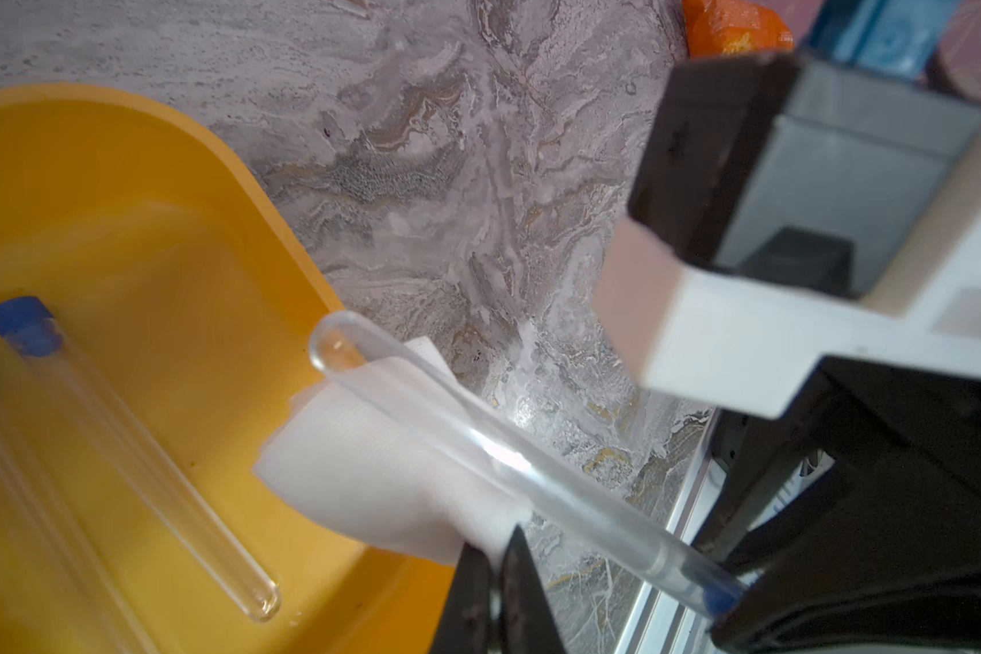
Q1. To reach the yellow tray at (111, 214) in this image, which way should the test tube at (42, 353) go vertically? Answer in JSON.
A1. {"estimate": "up"}

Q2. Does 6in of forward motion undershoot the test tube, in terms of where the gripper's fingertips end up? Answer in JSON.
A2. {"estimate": false}

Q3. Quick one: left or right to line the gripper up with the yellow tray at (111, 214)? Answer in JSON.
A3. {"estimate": "left"}

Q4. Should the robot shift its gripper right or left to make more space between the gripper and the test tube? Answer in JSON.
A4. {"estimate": "right"}

